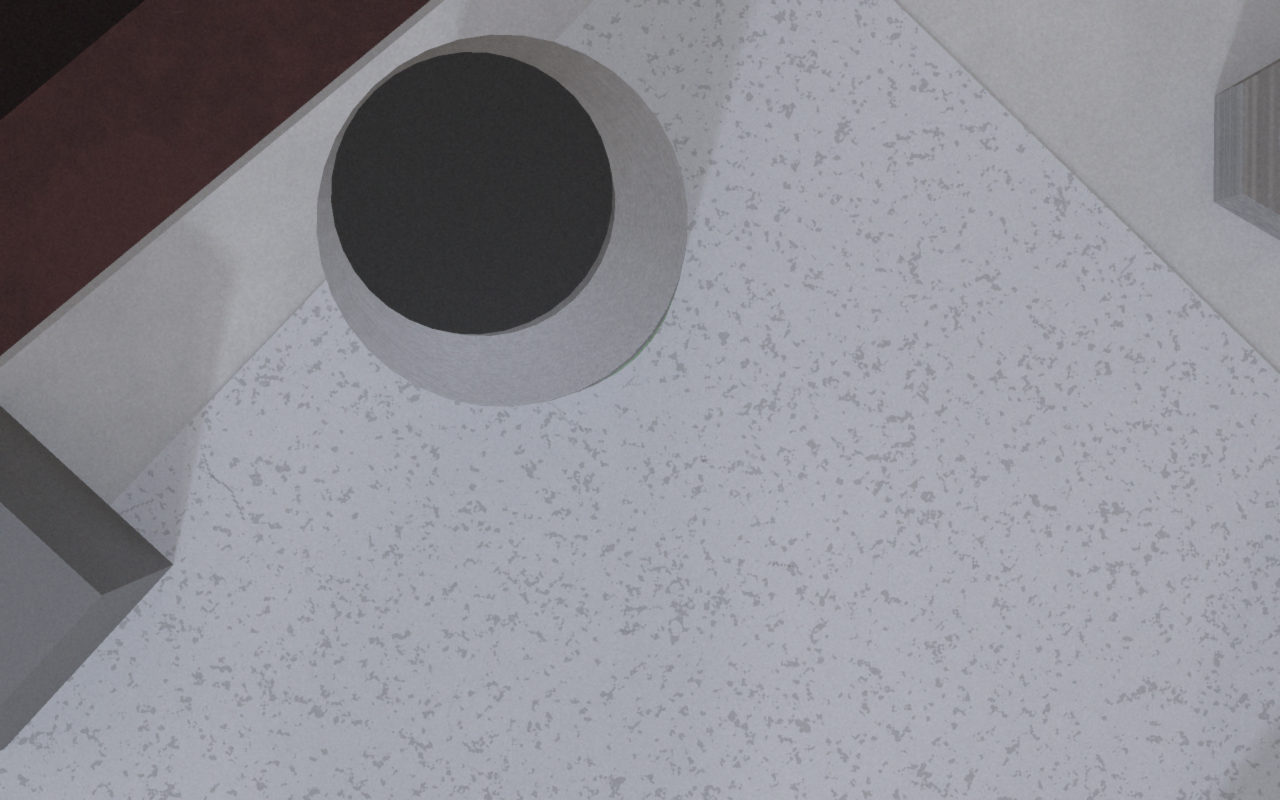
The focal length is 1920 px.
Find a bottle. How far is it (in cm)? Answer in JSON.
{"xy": [502, 221], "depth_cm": 20.4}
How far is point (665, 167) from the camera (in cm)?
24.0
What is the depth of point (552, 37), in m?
0.337
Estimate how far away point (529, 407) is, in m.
0.338
